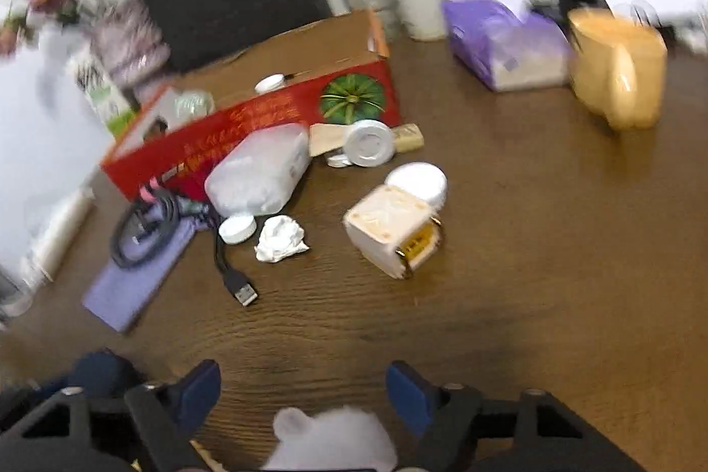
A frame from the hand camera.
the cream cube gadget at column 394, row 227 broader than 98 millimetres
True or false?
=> false
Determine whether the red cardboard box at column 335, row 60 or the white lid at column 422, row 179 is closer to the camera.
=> Should be the white lid.
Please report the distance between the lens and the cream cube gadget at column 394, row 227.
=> 20.5 centimetres or so.
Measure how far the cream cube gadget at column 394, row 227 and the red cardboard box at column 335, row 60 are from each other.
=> I'd say 38.7 centimetres.
